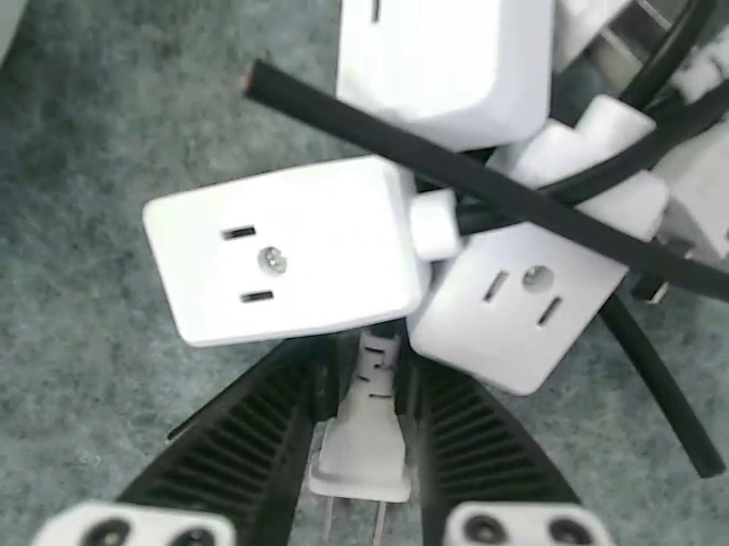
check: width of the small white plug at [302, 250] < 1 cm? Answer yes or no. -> no
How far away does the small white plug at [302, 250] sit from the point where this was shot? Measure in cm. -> approximately 9.1 cm
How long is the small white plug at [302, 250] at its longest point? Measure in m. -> approximately 0.048 m
